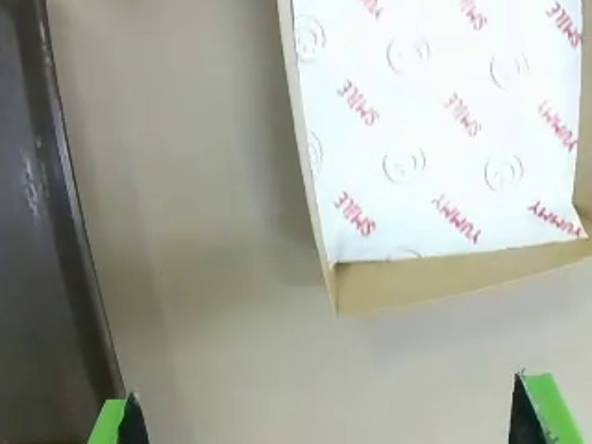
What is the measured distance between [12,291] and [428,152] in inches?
7.00

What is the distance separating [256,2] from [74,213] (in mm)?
105

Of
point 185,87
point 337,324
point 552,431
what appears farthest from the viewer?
point 337,324

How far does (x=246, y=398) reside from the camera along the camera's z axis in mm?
279

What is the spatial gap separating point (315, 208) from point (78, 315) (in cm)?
10.5

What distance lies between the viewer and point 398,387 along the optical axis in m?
0.288

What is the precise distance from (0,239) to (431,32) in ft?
0.626

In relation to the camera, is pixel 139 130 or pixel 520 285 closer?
pixel 139 130

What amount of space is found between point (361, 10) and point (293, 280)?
0.111 metres

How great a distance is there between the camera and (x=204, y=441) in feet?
0.919

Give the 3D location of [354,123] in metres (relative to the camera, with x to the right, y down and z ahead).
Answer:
(0.023, -0.039, 0.261)

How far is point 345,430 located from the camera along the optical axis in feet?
0.946

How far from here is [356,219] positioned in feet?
0.883

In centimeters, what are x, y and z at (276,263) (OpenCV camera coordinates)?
(-0.8, 1.7, 26.9)

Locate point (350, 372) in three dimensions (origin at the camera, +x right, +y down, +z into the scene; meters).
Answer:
(0.023, 0.065, 0.283)

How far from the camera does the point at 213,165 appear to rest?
257mm

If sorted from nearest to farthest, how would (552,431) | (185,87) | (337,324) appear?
1. (552,431)
2. (185,87)
3. (337,324)

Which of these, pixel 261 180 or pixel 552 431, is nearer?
pixel 552 431

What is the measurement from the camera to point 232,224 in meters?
0.263

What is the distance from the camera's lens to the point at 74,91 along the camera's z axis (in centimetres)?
24.4

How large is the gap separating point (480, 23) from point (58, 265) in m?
0.196

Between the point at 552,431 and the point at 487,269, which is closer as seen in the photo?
the point at 552,431

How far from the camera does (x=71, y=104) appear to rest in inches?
9.65
